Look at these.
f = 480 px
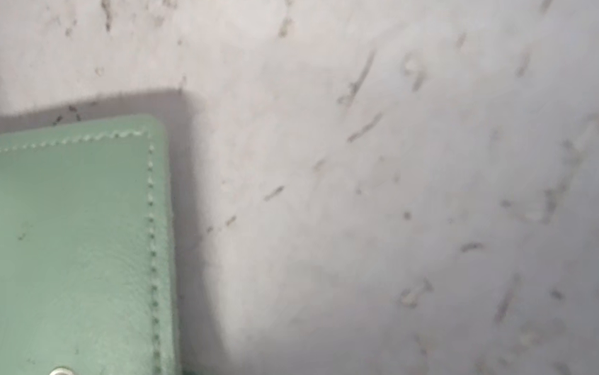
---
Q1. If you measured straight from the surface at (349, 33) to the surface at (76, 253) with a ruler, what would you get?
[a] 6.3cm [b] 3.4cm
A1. a

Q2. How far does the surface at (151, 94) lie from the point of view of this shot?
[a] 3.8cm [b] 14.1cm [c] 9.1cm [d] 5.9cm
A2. c

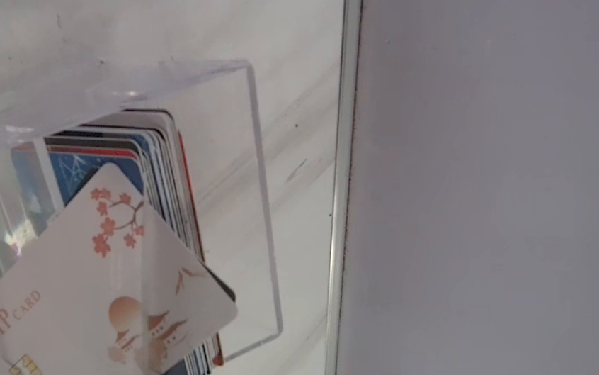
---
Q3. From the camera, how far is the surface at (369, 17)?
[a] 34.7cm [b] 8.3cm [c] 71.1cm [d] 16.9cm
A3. a

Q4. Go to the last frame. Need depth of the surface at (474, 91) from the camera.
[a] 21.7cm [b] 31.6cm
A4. b

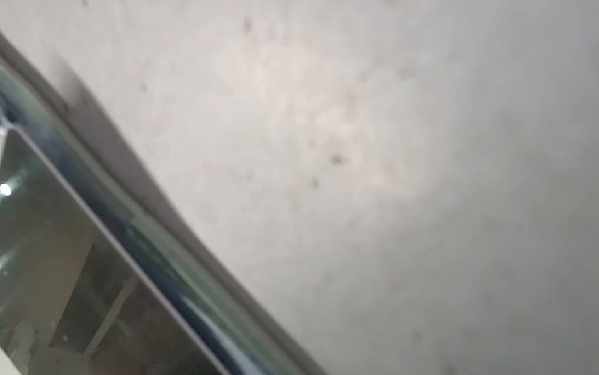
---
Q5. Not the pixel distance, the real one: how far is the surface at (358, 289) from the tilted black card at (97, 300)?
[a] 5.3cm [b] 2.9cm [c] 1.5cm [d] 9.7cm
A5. a

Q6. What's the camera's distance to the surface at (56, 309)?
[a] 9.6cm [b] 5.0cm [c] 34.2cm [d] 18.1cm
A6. a

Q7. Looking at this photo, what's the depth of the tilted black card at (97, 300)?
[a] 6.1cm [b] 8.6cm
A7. b

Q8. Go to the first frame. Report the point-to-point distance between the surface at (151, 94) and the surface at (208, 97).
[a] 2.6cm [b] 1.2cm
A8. b

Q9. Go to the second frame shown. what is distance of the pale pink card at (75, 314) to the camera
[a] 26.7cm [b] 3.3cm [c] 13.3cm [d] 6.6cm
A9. c

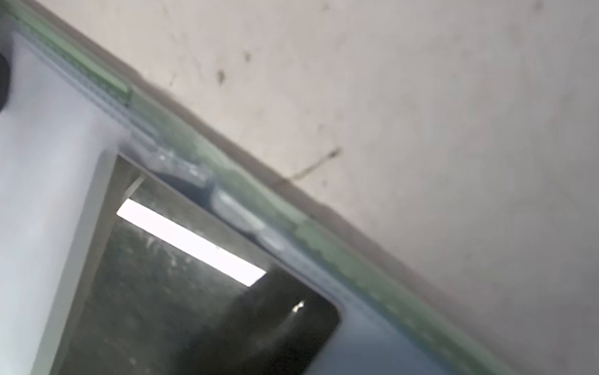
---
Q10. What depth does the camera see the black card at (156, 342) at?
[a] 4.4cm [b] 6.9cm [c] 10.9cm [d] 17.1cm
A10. c

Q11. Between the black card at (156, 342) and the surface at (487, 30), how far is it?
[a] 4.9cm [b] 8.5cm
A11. b

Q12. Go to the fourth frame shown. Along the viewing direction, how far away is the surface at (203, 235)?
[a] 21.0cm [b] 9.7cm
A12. b

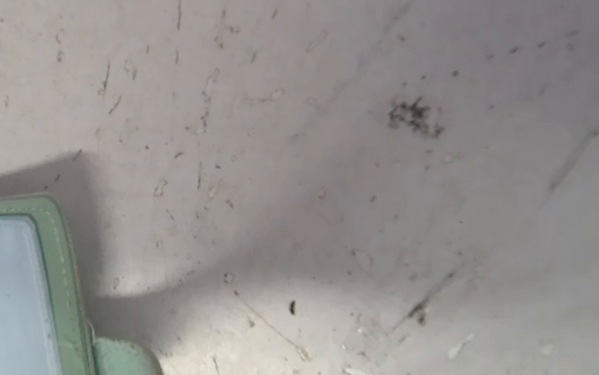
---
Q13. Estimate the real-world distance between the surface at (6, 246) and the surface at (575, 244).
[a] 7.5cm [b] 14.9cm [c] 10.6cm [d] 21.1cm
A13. b

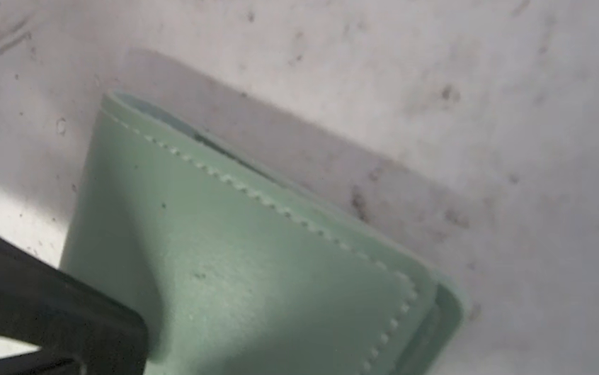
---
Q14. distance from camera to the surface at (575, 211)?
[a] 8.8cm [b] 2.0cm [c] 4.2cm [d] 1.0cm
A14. a

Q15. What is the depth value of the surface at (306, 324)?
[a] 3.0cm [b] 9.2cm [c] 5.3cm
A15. b

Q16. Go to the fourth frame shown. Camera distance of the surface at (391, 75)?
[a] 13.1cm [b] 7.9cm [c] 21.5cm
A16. b

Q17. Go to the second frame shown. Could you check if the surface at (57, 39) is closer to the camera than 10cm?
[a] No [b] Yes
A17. a

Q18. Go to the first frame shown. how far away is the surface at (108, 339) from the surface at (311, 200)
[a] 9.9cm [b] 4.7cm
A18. b

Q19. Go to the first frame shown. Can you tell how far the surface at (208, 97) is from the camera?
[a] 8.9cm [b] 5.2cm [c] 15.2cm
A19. a

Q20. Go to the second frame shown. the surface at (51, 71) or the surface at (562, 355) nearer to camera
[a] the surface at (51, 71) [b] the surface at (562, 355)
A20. a

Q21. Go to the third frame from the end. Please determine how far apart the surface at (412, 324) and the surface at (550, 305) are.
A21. 1.8cm

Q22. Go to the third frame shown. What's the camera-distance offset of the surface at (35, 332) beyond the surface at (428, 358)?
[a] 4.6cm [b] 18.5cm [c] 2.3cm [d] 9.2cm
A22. a

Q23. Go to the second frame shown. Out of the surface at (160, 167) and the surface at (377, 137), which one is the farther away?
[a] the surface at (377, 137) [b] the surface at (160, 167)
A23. a

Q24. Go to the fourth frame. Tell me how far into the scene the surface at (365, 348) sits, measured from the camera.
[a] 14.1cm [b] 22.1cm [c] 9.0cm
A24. c

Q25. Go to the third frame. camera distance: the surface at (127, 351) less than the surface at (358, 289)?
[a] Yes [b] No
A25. b

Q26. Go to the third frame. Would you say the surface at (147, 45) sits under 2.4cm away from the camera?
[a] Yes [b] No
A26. b

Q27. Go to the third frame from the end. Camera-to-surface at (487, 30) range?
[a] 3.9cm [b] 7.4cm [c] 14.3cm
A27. b

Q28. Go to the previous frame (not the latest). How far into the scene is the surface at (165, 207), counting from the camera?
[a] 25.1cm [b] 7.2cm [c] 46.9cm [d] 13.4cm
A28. d

